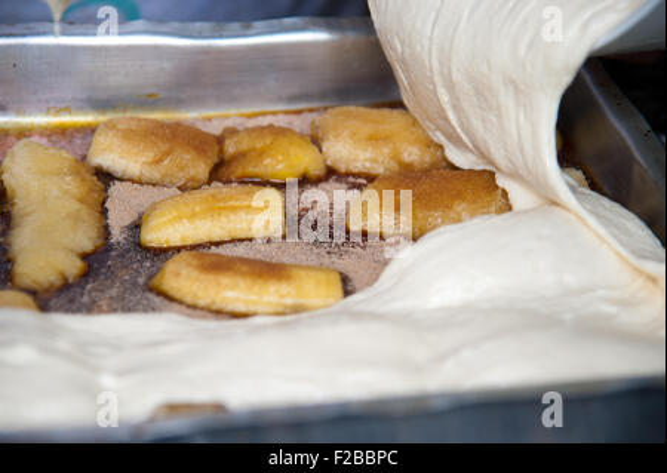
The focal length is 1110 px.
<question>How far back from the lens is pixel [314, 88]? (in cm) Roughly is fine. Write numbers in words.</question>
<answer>Sixty-eight centimetres</answer>
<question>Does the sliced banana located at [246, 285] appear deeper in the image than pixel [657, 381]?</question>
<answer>Yes</answer>
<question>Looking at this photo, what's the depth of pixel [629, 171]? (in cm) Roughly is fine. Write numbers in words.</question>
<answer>Fifty-eight centimetres</answer>
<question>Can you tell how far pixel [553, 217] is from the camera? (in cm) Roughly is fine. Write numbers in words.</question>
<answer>Fifty-three centimetres</answer>
